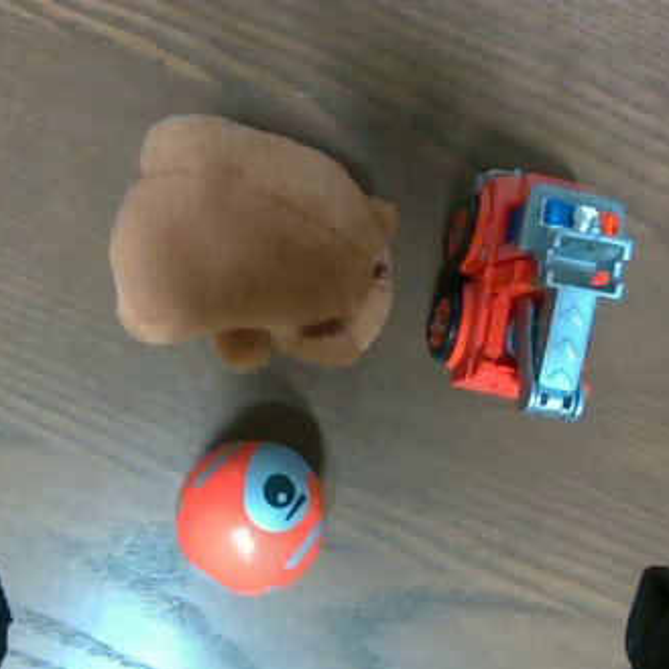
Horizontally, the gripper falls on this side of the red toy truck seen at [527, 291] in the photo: left
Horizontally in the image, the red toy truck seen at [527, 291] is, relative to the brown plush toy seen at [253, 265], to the right.
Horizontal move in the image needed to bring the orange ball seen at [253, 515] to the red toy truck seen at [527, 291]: right.
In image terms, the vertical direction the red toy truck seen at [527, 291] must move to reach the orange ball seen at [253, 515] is down.
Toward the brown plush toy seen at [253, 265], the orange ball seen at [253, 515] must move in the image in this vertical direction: up.
